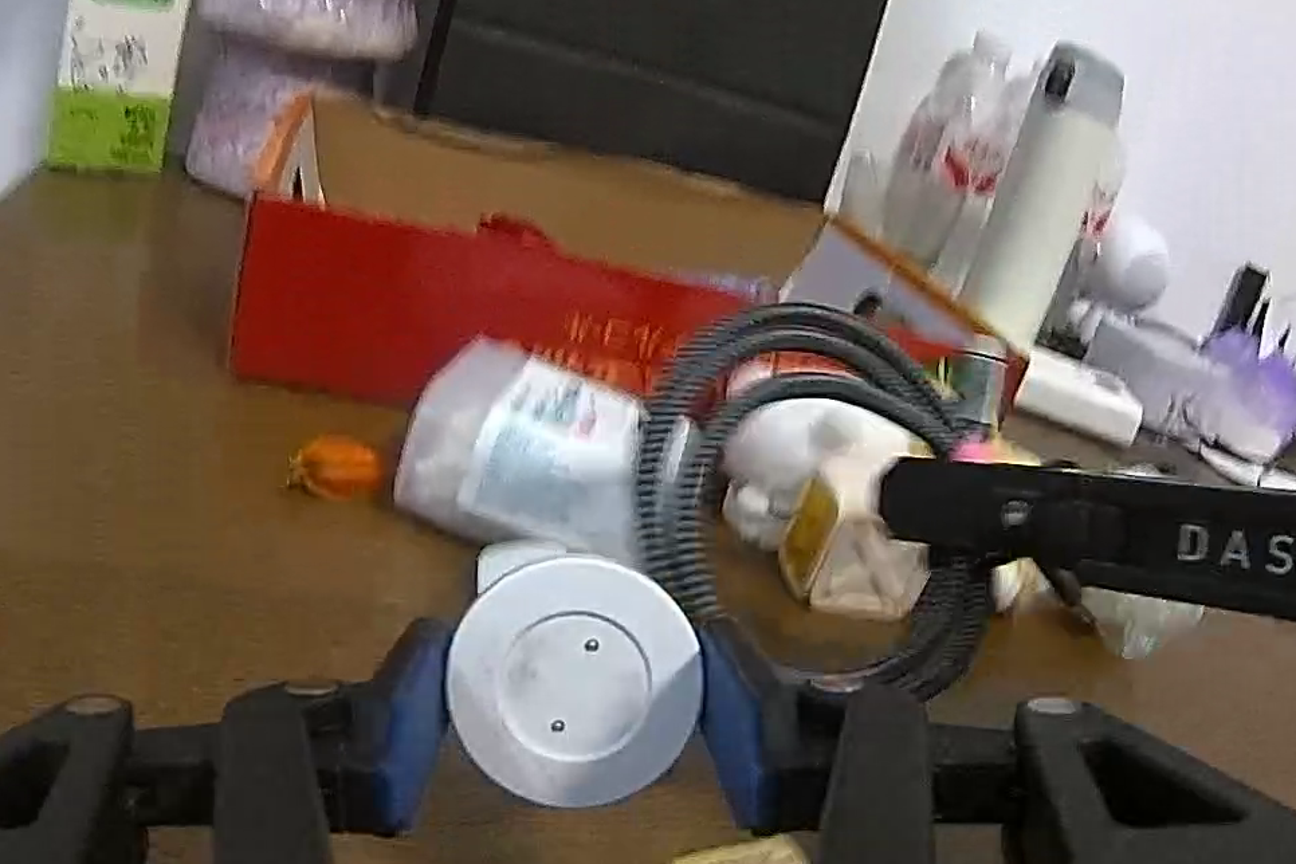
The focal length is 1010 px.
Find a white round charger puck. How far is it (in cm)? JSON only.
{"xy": [576, 663], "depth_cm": 13.6}
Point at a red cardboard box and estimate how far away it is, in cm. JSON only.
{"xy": [397, 239], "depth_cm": 33.8}
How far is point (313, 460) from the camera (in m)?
0.30
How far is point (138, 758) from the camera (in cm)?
9.0
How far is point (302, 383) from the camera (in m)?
0.36
